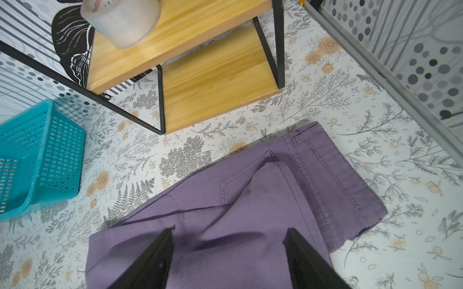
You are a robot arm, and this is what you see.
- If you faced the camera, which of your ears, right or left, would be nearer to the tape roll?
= right
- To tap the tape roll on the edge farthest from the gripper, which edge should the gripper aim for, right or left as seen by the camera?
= left
